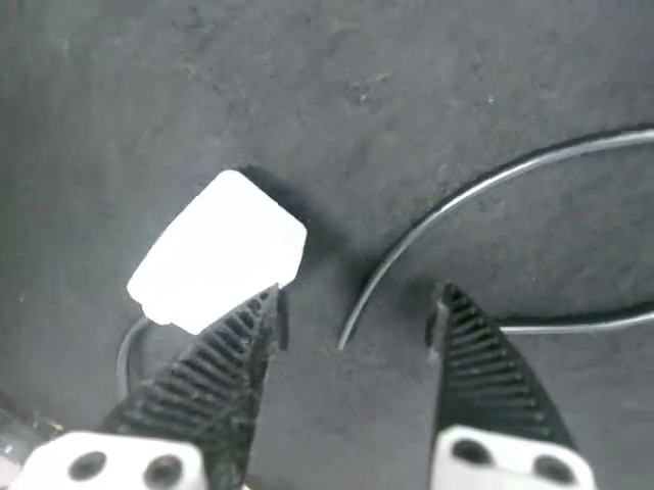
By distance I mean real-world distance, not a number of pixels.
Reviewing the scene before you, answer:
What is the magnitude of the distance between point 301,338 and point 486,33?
10.9cm

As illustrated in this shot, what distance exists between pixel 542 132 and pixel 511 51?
0.02 meters

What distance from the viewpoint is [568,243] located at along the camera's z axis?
0.420 ft

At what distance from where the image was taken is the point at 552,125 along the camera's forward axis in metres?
0.11

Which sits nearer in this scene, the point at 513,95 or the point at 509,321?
the point at 513,95

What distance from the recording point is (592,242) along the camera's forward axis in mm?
127

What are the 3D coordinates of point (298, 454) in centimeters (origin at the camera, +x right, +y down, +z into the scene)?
(-1.0, 9.5, 20.4)

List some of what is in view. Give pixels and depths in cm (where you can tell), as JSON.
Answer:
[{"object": "thin black cable", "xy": [480, 188]}, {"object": "white socket block", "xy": [220, 256], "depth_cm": 13.0}]

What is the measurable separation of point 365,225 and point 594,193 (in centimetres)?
5.9

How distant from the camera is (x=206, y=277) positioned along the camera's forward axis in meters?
0.13

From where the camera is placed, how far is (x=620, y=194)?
11.9cm

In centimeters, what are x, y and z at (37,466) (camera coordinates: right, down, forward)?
(-4.5, 3.6, 7.3)

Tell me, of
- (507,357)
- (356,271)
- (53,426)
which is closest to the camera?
(507,357)

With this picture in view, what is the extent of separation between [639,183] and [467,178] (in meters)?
0.04

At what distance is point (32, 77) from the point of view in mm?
120

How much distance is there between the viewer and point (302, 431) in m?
0.19

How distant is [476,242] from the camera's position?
5.17 inches

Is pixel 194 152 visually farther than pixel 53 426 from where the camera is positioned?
No
